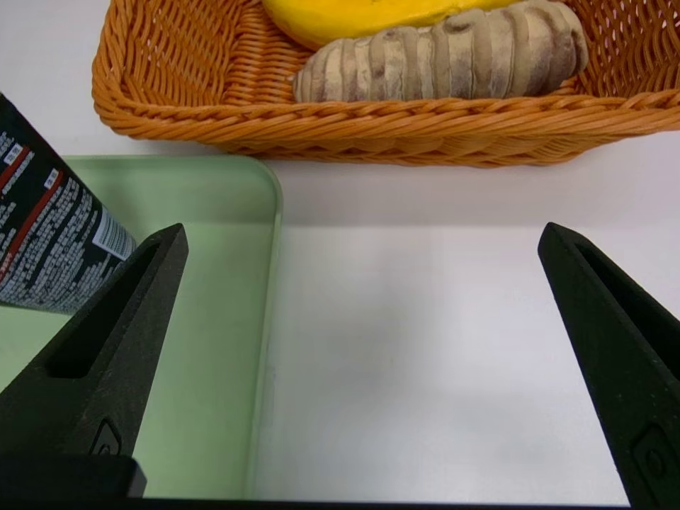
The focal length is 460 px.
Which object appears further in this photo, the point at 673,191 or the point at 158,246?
the point at 673,191

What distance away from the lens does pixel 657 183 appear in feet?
0.912

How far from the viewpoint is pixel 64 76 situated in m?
0.343

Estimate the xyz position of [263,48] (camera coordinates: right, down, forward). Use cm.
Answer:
(-5.3, -14.4, 31.7)

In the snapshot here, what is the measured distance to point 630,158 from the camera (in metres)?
0.286

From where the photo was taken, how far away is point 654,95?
19.2 cm

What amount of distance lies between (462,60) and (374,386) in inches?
6.73

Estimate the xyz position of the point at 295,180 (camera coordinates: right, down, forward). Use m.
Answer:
(-0.029, -0.048, 0.297)

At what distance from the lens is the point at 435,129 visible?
0.199 meters

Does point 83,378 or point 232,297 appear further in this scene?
point 232,297

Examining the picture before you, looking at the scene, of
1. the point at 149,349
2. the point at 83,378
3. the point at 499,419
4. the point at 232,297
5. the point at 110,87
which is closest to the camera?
the point at 83,378

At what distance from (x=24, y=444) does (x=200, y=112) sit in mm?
174

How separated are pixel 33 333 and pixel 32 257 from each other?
0.110 meters

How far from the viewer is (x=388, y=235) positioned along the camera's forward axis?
27.9cm

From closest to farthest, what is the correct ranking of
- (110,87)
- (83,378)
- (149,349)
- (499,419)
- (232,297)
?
(83,378)
(149,349)
(110,87)
(499,419)
(232,297)

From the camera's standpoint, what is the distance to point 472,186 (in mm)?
287

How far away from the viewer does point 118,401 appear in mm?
76

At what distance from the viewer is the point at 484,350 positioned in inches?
9.84

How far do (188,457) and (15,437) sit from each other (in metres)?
0.198

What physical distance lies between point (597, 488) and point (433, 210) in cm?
16.5

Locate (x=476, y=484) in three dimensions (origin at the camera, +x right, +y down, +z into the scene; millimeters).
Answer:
(67, 113, 226)

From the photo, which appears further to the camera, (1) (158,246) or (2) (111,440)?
(1) (158,246)

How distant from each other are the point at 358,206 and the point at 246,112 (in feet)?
0.341
